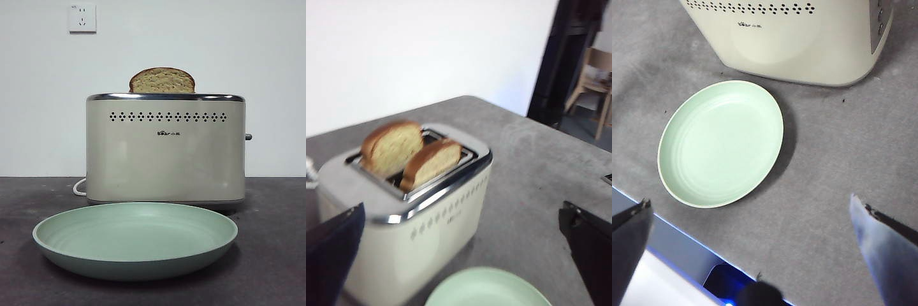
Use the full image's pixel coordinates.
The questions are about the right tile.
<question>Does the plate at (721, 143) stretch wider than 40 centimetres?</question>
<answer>no</answer>
